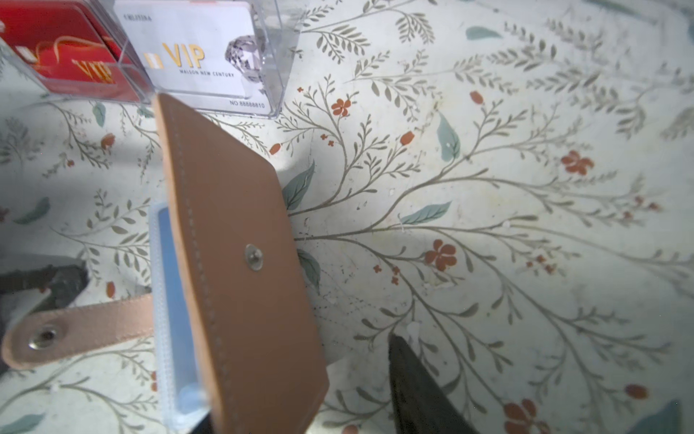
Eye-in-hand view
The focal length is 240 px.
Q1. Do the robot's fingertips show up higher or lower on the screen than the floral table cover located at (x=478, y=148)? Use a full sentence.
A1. The robot's fingertips are lower in the 2D image.

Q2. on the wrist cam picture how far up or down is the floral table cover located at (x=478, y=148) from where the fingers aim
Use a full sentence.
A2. To bring the jaws onto the floral table cover located at (x=478, y=148) vertically in the wrist view, the gripper should travel 2.1 in up.

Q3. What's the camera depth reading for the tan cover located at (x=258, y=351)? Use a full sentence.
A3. As far as I can tell, the tan cover located at (x=258, y=351) is 2.9 in from the camera.

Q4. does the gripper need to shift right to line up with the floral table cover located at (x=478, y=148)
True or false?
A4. true

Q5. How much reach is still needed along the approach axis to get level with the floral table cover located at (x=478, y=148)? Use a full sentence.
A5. Along where the gripper points, the separation between its tips and the floral table cover located at (x=478, y=148) is 3.2 in.

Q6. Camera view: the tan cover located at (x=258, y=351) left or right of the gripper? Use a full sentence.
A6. To line up with the tan cover located at (x=258, y=351), the gripper must shift left.

